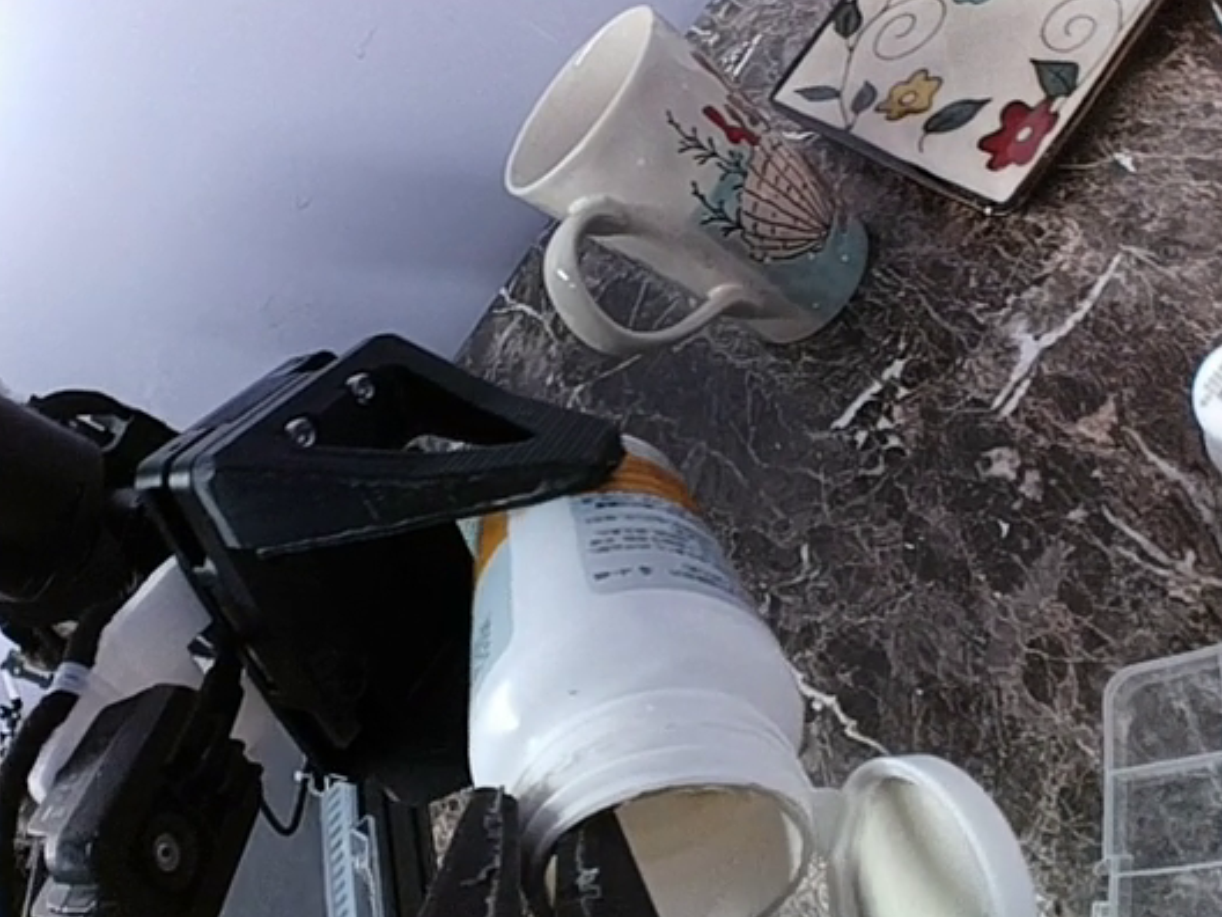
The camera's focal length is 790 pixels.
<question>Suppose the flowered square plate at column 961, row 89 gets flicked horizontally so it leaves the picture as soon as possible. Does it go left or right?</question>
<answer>right</answer>
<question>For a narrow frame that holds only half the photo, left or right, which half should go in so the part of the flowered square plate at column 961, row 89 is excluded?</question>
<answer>left</answer>
